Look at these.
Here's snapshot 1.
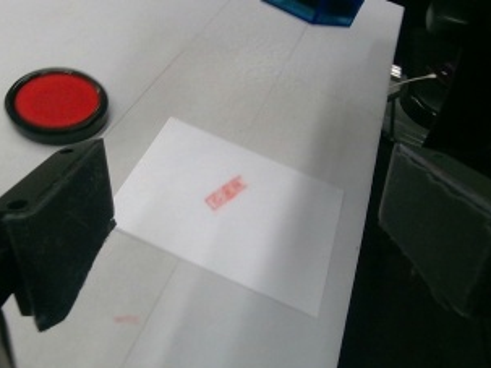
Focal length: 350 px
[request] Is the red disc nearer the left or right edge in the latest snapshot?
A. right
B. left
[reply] B
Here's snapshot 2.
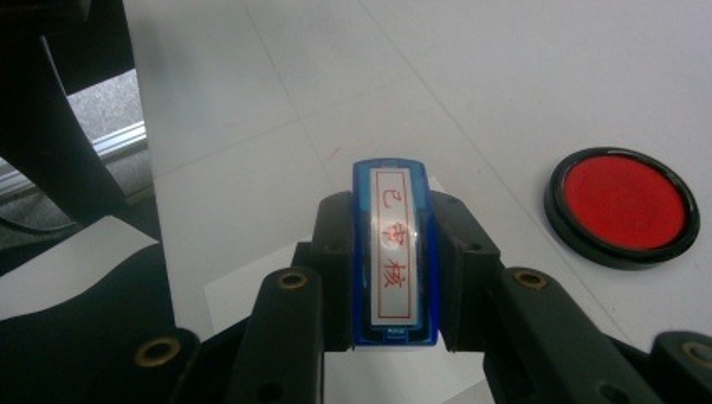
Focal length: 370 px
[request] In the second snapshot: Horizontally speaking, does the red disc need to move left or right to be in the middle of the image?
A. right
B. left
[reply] B
